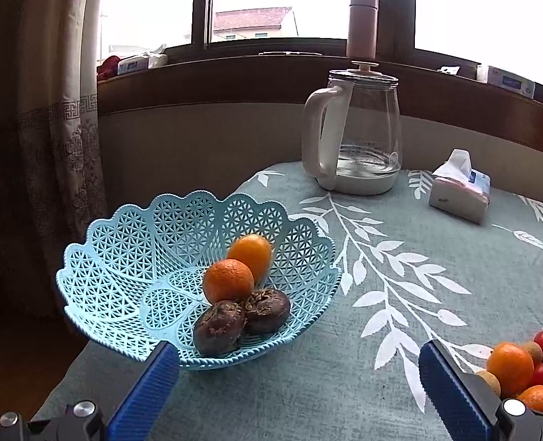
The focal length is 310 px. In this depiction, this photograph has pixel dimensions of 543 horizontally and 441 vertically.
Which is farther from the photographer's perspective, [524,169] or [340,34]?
[340,34]

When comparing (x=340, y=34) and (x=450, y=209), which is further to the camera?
(x=340, y=34)

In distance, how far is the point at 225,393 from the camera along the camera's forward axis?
6.90 inches

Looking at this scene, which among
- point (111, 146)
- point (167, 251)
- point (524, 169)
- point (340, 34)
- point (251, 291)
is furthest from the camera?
point (111, 146)

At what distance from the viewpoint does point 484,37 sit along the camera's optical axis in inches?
22.80

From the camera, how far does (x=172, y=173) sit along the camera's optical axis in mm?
841

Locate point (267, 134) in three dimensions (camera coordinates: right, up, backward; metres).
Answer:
(-0.010, 0.205, -0.719)

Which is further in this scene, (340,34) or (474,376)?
(340,34)

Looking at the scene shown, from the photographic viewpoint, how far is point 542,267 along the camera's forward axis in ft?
0.939

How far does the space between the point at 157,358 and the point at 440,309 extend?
25.1cm

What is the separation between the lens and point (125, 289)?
24.6 centimetres

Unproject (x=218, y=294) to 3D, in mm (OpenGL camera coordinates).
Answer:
(-40, -54, -224)

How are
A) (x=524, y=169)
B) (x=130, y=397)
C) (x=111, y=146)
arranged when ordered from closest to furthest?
1. (x=130, y=397)
2. (x=524, y=169)
3. (x=111, y=146)

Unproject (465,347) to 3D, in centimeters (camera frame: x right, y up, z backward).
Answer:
(16.1, -10.2, -20.3)

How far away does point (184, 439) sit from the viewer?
14.2 centimetres

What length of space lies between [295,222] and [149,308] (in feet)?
0.503

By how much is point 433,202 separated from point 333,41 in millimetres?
530

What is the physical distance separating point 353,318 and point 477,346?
11.5 centimetres

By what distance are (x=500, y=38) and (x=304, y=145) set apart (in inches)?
28.25

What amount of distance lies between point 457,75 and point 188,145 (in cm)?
70.4

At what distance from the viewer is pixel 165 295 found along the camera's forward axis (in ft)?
0.830

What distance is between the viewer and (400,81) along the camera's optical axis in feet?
1.905

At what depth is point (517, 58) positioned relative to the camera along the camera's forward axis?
0.564 m
